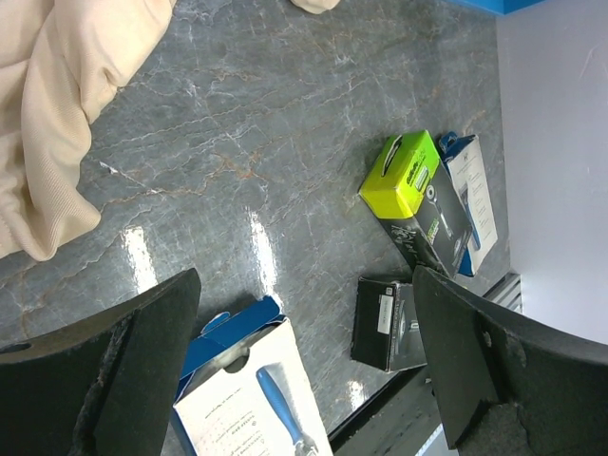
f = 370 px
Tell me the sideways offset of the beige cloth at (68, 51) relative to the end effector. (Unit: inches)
5.2 in left, approximately.
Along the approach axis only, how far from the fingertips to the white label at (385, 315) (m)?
0.105 m along the approach axis.
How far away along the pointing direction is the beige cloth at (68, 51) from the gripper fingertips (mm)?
About 126 mm along the axis.
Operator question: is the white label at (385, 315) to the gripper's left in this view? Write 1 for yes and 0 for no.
0
